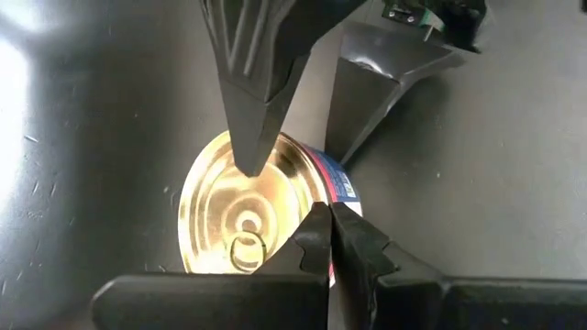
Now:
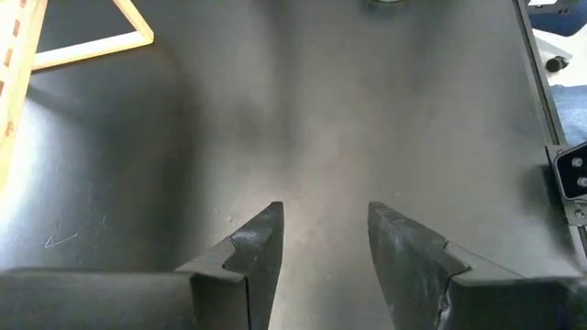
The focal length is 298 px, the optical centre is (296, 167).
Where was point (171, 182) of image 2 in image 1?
[93, 125]
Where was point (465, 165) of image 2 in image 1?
[572, 136]
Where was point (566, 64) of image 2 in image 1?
out of view
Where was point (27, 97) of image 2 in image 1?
out of view
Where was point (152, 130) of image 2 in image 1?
[79, 47]
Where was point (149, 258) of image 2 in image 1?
[46, 235]
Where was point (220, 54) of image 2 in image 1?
out of view
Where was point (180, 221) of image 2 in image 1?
[96, 183]
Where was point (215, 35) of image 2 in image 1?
out of view
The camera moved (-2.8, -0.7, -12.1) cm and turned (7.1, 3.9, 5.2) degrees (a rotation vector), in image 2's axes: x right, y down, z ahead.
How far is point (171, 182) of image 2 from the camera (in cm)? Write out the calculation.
Same point in image 1: (93, 125)
Lens distortion: small
Corrected for the turn = (93, 125) rotated by (-7.1, -3.9, -5.2) degrees = (62, 181)
Shift in x = 62 - 171 = -109 px
Pixels from centre = 62 - 296 = -234 px
Depth = (focal length * move right - pixels from centre * move ahead) / shift = (298 * (-2.8) - (-234) * (-12.1)) / (-109) = (-834.4 - 2831.4) / (-109) = -3665.8 / (-109) = 33.6 cm
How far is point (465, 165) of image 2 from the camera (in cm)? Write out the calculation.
Same point in image 1: (572, 136)
Lens distortion: small
Corrected for the turn = (572, 136) rotated by (-7.1, -3.9, -5.2) degrees = (532, 151)
Shift in x = 532 - 465 = 67 px
Pixels from centre = 532 - 296 = 236 px
Depth = (focal length * move right - pixels from centre * move ahead) / shift = (298 * (-2.8) - 236 * (-12.1)) / 67 = (-834.4 - (-2855.6)) / 67 = 2021.2 / 67 = 30.2 cm
